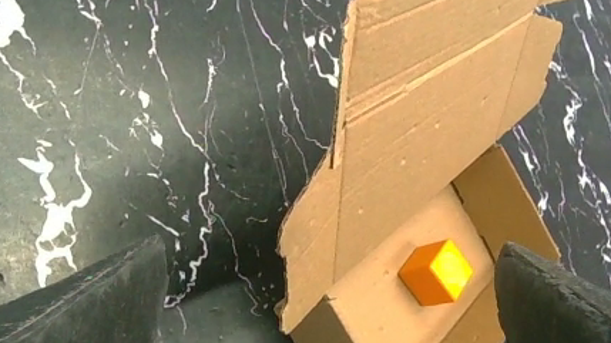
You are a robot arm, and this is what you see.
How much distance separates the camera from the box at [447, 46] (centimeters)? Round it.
Depth: 24 cm.
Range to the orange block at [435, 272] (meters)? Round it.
Its depth is about 0.33 m.
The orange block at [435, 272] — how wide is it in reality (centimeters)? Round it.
4 cm wide.
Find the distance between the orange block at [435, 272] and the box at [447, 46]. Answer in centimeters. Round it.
About 15 cm, straight-line.
